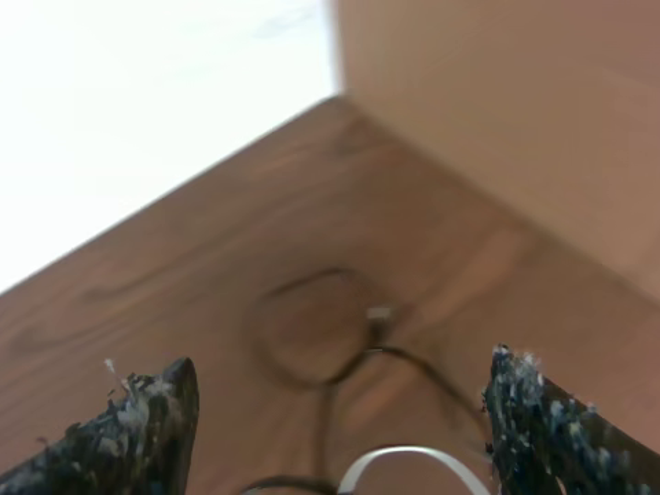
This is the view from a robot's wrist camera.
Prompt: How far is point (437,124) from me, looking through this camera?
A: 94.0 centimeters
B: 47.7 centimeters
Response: B

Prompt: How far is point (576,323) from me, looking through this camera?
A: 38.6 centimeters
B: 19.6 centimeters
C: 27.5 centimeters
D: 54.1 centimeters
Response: A

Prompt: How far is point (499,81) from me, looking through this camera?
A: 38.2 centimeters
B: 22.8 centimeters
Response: A

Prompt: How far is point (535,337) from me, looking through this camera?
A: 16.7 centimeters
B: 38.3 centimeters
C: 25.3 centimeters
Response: B

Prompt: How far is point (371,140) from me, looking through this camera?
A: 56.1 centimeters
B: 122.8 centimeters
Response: A

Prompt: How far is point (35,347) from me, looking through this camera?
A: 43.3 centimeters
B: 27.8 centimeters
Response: A

